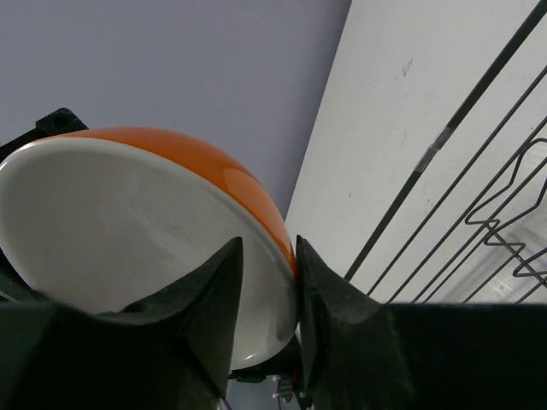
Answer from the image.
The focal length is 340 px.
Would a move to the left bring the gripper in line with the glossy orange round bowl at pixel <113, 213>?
yep
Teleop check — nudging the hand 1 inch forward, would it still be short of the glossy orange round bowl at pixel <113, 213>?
nope
